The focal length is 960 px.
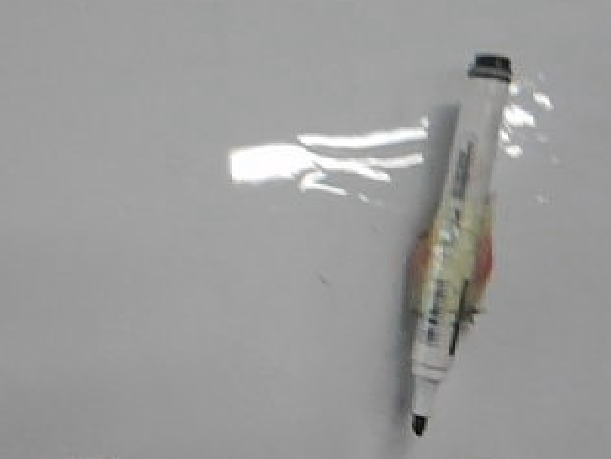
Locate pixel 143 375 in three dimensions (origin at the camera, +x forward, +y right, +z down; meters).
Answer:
(0.343, -0.058, 0.053)

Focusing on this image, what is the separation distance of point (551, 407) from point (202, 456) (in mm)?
132

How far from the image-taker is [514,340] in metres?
0.360

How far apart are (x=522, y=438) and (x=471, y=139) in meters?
0.115

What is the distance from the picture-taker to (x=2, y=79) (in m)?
0.337

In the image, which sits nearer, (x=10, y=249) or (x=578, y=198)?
(x=10, y=249)

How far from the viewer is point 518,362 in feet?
1.182

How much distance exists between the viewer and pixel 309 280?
1.148ft

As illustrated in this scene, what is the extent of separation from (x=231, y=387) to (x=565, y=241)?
0.444ft

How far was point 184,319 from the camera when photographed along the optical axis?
34.5cm

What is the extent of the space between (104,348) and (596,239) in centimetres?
18.6

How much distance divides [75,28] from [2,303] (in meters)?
0.100

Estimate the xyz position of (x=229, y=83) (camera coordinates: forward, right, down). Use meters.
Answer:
(0.346, -0.027, -0.052)

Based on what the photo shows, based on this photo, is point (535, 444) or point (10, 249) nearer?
point (10, 249)

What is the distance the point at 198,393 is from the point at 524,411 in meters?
0.122

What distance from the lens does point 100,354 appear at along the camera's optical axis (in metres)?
0.342

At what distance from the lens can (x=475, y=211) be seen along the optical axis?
339mm

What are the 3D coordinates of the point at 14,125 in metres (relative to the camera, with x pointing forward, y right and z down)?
(0.338, -0.102, -0.036)

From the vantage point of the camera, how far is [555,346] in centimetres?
36.2

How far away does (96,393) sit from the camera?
0.342 meters
